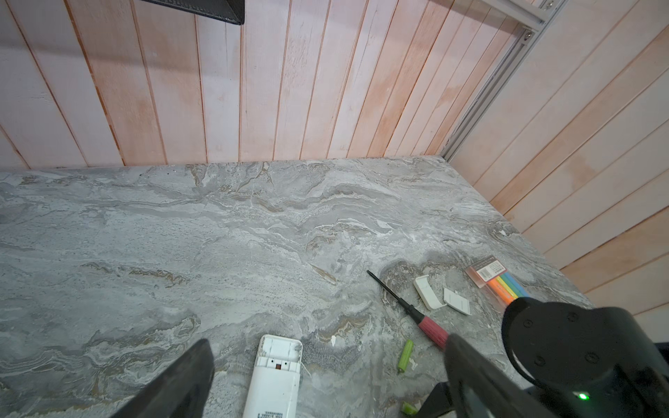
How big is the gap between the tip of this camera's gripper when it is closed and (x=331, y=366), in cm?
24.3

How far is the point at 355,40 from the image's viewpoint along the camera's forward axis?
1.519 feet

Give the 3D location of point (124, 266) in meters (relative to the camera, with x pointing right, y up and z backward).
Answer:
(-0.265, -0.063, -0.306)

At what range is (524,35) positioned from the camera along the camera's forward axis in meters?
0.611

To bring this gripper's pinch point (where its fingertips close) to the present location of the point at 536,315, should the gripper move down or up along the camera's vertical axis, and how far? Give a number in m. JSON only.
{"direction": "down", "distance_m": 0.024}

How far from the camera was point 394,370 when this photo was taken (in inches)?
12.52

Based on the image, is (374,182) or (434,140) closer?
(374,182)

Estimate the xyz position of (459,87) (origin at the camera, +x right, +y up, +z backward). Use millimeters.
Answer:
(380, 343, -671)

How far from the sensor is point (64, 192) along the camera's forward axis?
348mm

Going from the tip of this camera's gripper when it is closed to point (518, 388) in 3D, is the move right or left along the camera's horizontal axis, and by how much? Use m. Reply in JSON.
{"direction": "right", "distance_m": 0.054}

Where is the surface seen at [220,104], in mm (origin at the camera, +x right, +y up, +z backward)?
(-198, 192, -435)

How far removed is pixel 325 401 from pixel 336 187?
0.368 m

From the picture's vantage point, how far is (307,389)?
0.278m

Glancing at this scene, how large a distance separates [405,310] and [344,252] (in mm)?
134

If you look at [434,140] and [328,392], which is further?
[434,140]

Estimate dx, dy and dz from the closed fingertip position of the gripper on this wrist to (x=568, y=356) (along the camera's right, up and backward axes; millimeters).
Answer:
(167, -39, -66)

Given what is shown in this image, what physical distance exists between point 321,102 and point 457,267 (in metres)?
0.438

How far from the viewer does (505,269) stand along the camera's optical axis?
19.35 inches

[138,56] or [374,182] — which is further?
[374,182]

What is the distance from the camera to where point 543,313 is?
0.185 meters

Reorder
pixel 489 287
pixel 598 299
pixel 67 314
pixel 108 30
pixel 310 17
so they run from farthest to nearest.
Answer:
pixel 598 299
pixel 489 287
pixel 310 17
pixel 108 30
pixel 67 314

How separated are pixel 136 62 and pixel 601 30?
926 millimetres

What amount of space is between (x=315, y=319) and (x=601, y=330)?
275 millimetres

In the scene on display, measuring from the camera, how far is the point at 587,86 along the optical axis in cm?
54.8

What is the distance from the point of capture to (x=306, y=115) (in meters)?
0.524

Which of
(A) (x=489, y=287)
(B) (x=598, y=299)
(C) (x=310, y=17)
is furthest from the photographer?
(B) (x=598, y=299)

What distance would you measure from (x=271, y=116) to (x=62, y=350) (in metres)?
0.439
